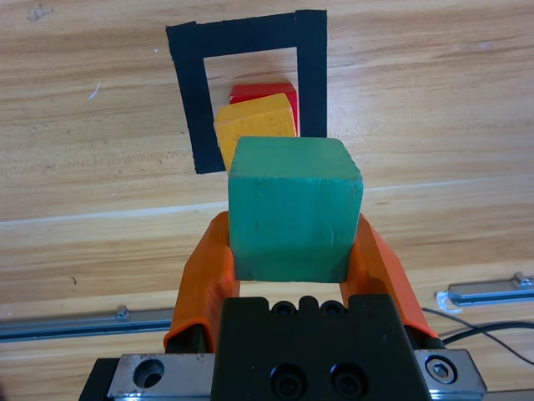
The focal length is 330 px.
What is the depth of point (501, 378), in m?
0.397
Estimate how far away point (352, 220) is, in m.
0.101
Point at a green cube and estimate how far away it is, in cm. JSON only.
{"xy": [294, 209], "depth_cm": 10.0}
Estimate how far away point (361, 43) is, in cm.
21.5
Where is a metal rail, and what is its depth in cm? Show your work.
Pixel: (67, 327)
Opposite edges: (85, 313), (87, 336)
Apparent size = √((87 - 85)² + (336 - 313)²) = 23 px
Physical size ≈ 2.2 cm
Depth = focal length × physical size / apparent size = 330 × 2.2 / 23 = 31.6 cm
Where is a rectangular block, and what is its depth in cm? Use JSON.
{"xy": [257, 118], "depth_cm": 15.9}
